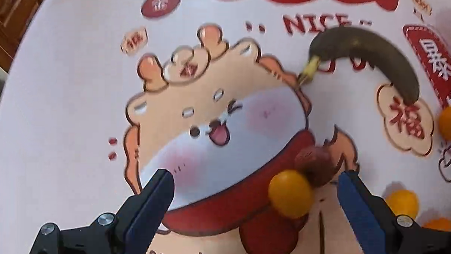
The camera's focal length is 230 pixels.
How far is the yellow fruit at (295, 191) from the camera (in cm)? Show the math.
Real size: about 3.1 cm
Edge pixels: (271, 204), (310, 184)
Size in pixels = sqrt((310 - 271)^2 + (204 - 184)^2) = 44 px
Distance from the camera = focal length * real size / size in pixels = 230 * 3.1 / 44 = 16.2 cm
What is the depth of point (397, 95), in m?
0.218
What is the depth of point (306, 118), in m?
0.204
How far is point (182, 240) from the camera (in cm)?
15.7
